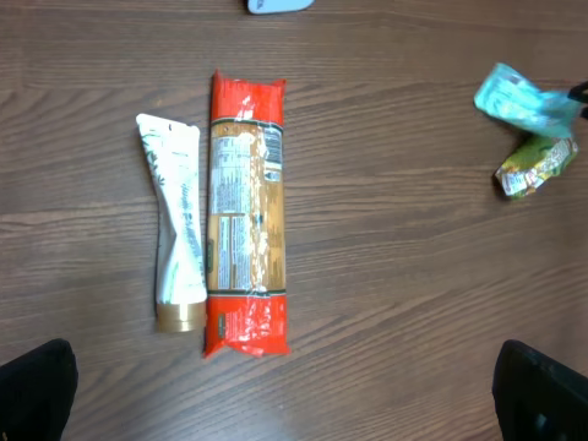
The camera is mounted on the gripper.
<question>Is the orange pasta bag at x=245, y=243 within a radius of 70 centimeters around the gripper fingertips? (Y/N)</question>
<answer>Y</answer>
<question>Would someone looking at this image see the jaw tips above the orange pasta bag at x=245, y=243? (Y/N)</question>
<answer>N.</answer>
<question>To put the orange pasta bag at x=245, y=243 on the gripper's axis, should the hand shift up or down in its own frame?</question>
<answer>Down.</answer>
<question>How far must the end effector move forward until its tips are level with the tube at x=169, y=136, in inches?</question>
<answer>Approximately 12.7 inches.</answer>
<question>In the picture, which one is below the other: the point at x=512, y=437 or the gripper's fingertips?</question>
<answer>The point at x=512, y=437.</answer>
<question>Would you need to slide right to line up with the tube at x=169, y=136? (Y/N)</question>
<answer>N</answer>
